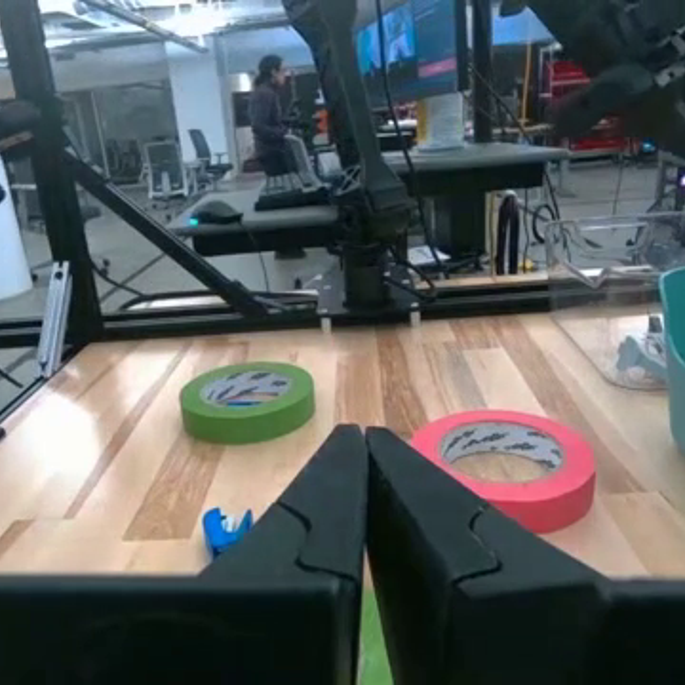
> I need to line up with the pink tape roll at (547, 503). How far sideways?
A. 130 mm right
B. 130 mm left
A
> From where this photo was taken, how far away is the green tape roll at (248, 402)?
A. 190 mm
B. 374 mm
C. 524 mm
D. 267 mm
C
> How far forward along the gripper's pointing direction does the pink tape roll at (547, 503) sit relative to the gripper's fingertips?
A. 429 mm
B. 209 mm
B
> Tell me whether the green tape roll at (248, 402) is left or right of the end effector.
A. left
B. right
A
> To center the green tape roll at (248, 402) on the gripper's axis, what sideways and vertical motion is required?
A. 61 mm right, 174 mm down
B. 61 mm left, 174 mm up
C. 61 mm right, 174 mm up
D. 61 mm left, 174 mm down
D
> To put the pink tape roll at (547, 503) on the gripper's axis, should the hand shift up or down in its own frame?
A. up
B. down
B
